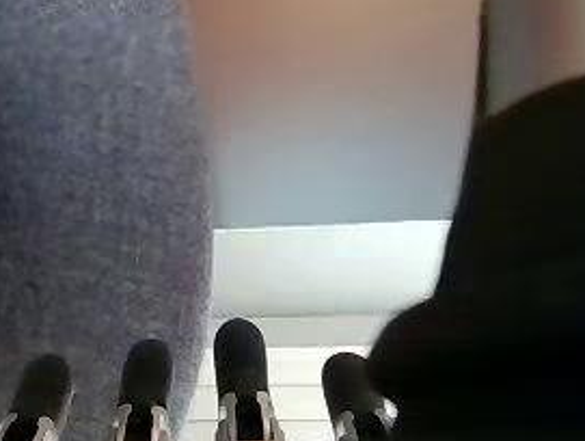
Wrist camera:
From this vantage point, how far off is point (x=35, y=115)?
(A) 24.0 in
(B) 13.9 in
A
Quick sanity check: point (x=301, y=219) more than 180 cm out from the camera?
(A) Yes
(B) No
B
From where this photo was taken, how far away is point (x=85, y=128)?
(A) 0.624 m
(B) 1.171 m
A
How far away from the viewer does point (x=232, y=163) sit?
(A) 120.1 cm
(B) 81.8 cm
B
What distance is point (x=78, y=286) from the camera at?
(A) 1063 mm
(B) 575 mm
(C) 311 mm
B
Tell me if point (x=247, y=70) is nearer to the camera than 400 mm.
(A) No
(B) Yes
A
